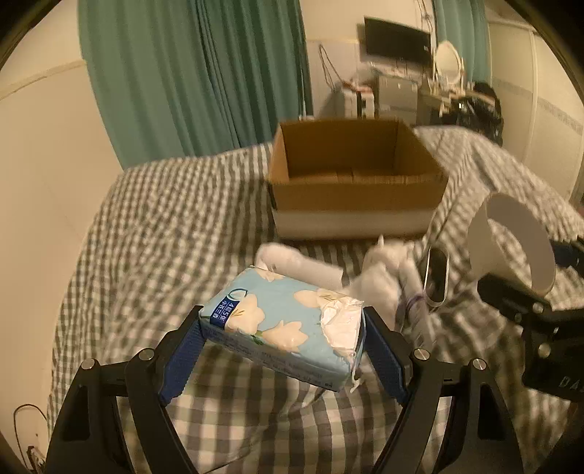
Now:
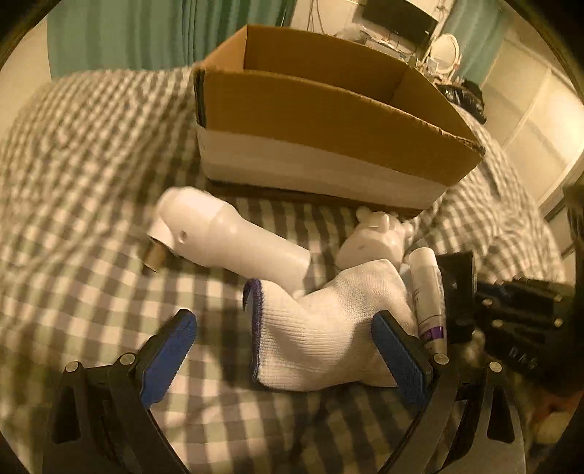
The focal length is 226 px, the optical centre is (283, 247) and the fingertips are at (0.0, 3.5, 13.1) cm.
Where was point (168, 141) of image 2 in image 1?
[249, 216]
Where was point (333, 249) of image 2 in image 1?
[360, 268]
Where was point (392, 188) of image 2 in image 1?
[392, 223]
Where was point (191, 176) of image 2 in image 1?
[270, 238]
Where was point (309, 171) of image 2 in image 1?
[338, 225]
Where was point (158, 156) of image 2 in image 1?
[246, 227]
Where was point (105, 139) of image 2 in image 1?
[203, 216]
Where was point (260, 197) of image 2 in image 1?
[314, 244]
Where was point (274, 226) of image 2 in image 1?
[324, 260]
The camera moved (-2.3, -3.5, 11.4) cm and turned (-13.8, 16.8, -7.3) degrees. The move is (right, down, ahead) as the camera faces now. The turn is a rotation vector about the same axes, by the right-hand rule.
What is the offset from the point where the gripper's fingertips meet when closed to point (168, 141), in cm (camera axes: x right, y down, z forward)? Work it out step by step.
Same point in image 1: (249, 216)
Lens distortion: too large to triangulate
Depth ≈ 18.3 cm
Right of the camera ≈ -11.3 cm
Down from the camera ≈ -10.4 cm
From the fingertips = (right, down, depth) − fingertips = (-11.3, -10.4, 18.3) − (0.0, 3.5, 13.1) = (-11.3, -13.9, 5.2) cm
Would the fingertips close on that exact spot? no
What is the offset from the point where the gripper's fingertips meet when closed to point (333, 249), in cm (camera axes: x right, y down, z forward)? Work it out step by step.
Same point in image 1: (360, 268)
Lens distortion: too large to triangulate
Depth ≈ 17.3 cm
Right of the camera = (x − centre x) × depth / focal length = (333 − 283) × 17.3 / 226 = 3.8 cm
Down from the camera = (y − centre y) × depth / focal length = (249 − 247) × 17.3 / 226 = 0.2 cm
From the fingertips = (right, down, depth) − fingertips = (3.8, 0.2, 17.3) − (0.0, 3.5, 13.1) = (3.8, -3.3, 4.2) cm
Would the fingertips close on that exact spot? no
